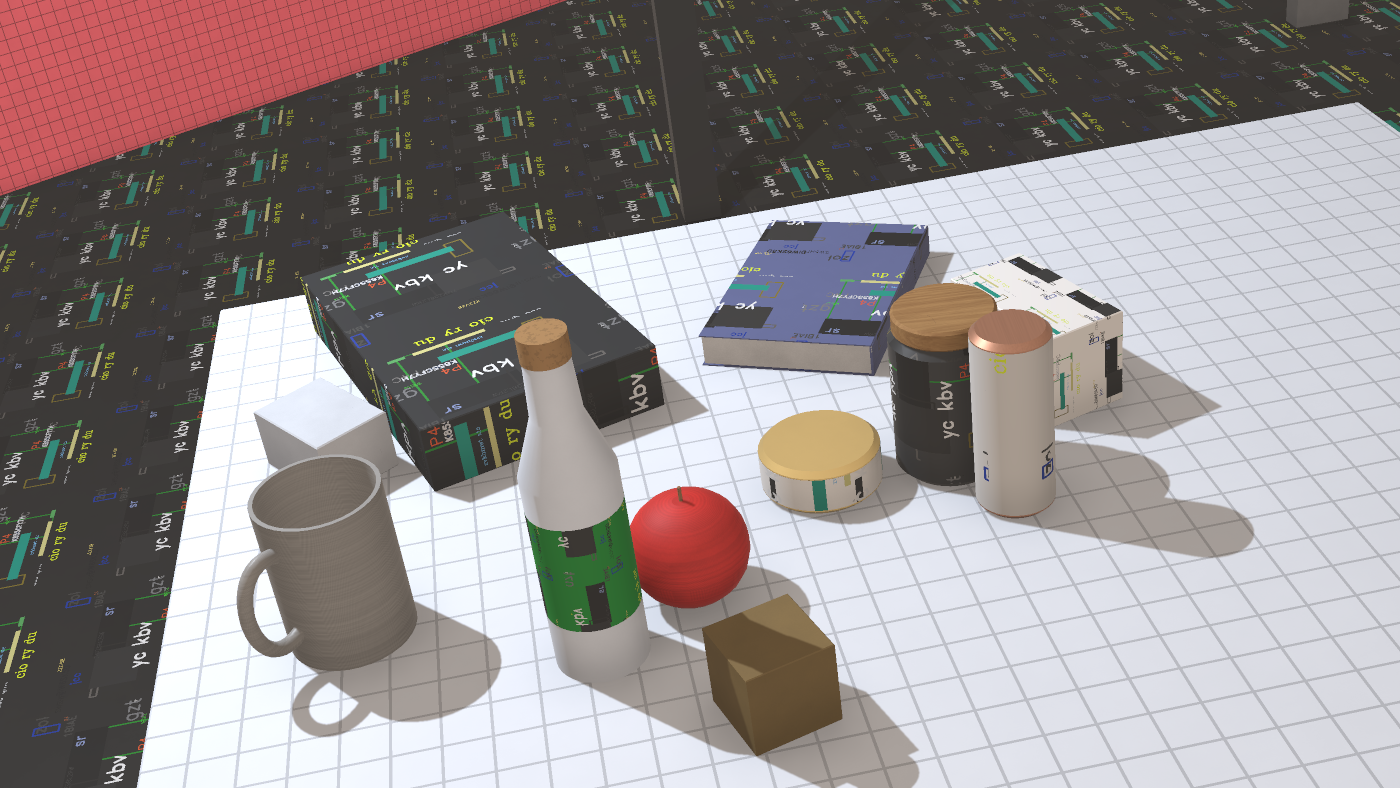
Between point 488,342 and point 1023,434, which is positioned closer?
point 1023,434

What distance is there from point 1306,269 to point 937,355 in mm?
420

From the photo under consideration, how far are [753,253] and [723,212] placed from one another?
200.1 centimetres

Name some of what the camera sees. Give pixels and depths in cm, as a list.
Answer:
- book [816,297]: 138.6 cm
- jar [934,380]: 113.8 cm

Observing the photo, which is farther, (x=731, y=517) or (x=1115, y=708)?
(x=731, y=517)

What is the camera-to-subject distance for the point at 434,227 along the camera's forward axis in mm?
3563

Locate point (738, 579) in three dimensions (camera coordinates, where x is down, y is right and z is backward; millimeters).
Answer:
(117, 24, -1089)

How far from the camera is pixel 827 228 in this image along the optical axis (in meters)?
1.489

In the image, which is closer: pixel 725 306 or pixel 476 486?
pixel 476 486

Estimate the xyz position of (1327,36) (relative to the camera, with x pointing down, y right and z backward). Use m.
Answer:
(-0.796, 1.397, -3.842)

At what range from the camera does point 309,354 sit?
1.468 metres

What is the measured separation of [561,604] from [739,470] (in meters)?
0.244

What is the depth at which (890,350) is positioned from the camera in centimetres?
115.8

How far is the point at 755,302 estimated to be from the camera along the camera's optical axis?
1.391 metres

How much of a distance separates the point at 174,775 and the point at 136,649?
1.513 meters

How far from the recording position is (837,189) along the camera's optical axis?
347.8 cm

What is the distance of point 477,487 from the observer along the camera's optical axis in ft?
4.132

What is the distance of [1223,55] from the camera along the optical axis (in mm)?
3823
